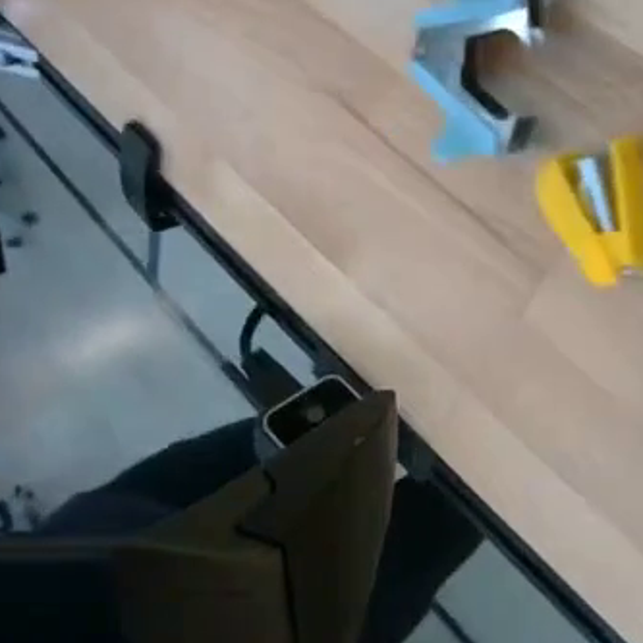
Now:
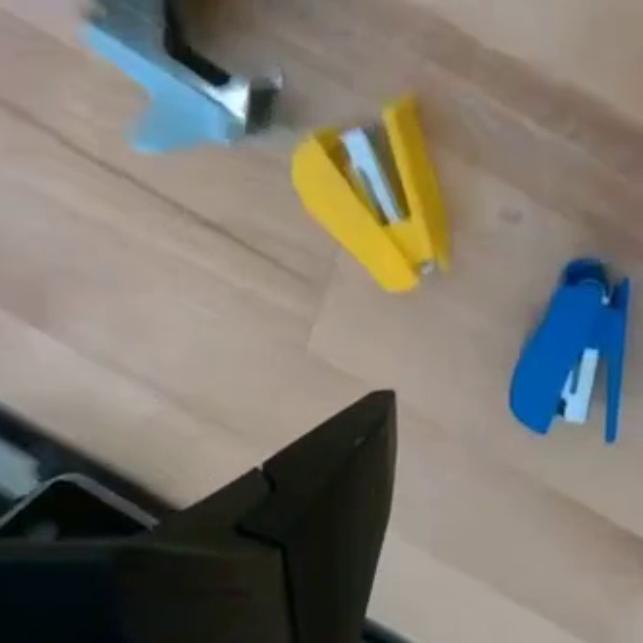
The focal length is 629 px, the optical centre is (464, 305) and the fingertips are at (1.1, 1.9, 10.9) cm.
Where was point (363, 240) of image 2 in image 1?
[580, 242]
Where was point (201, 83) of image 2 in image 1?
[482, 112]
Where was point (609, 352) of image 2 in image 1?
out of view
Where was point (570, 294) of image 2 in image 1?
out of view
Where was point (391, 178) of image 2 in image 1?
[609, 198]
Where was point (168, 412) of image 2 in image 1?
[408, 344]
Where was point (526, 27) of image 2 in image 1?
out of view
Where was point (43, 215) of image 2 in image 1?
[357, 187]
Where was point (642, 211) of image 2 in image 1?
out of view
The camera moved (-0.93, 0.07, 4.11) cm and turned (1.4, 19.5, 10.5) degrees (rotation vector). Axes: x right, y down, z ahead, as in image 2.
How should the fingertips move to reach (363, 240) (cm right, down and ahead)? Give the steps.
Match in image 1: (580, 242)
Lens distortion: small
With the camera's turn undone = (580, 242) rotated by (-1.4, -19.5, -10.5) degrees = (353, 257)
Disparity in y = 257 - 240 = 17 px
Pixels from centre = 257 - 305 = -48 px
Depth = (focal length * move down - pixels from centre * move ahead) / disparity = (629 * 0.07 - (-48) * 4.11) / 17 = (44.03 - (-197.28)) / 17 = 241.31 / 17 = 14.2 cm
Right of the camera = (x - centre x) * depth / focal length = (363 - 464) * 14.2 / 629 = -2.3 cm
Down from the camera = (y - centre y) * depth / focal length = (240 - 305) * 14.2 / 629 = -1.5 cm
From the fingertips = (right, down, depth) - fingertips = (-2.3, -1.5, 14.2) - (1.1, 1.9, 10.9) = (-3.4, -3.4, 3.3) cm
Between the fingers? no
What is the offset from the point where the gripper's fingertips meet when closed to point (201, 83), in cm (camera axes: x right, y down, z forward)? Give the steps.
Match in image 1: (482, 112)
Lens distortion: small
With the camera's turn undone = (482, 112) rotated by (-1.4, -19.5, -10.5) degrees = (226, 138)
Disparity in y = 138 - 83 = 55 px
Pixels from centre = 138 - 305 = -167 px
Depth = (focal length * move down - pixels from centre * move ahead) / disparity = (629 * 0.07 - (-167) * 4.11) / 55 = (44.03 - (-686.37)) / 55 = 730.4 / 55 = 13.3 cm
Right of the camera = (x - centre x) * depth / focal length = (201 - 464) * 13.3 / 629 = -5.6 cm
Down from the camera = (y - centre y) * depth / focal length = (83 - 305) * 13.3 / 629 = -4.7 cm
From the fingertips = (right, down, depth) - fingertips = (-5.6, -4.7, 13.3) - (1.1, 1.9, 10.9) = (-6.7, -6.6, 2.4) cm
Between the fingers? no
